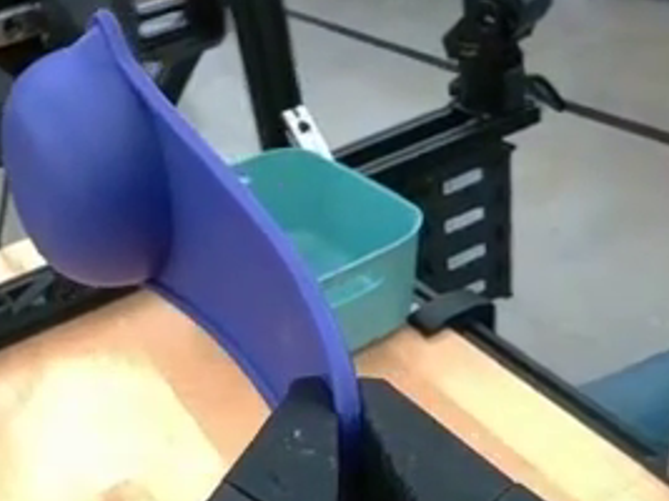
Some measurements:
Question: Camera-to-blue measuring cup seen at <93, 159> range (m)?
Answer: 0.14 m

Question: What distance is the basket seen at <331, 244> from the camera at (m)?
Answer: 0.67 m

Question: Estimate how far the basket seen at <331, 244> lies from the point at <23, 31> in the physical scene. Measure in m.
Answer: 0.43 m

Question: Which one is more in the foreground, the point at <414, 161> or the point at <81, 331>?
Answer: The point at <81, 331>

